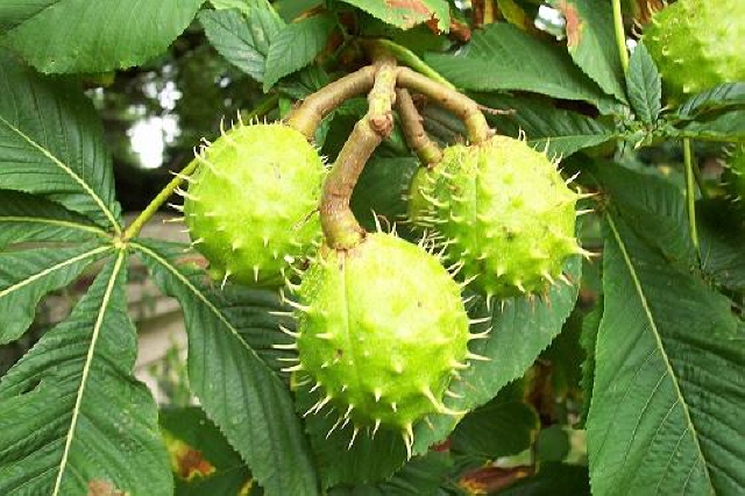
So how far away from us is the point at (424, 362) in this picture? 36.2 centimeters
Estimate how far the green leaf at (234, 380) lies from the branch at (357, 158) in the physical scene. 11.2 centimeters
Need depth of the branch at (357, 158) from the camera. 37.6 centimeters
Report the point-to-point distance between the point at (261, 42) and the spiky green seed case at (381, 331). 13.1 centimeters
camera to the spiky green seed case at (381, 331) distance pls 35.9 centimeters
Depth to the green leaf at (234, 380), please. 45.1 centimeters
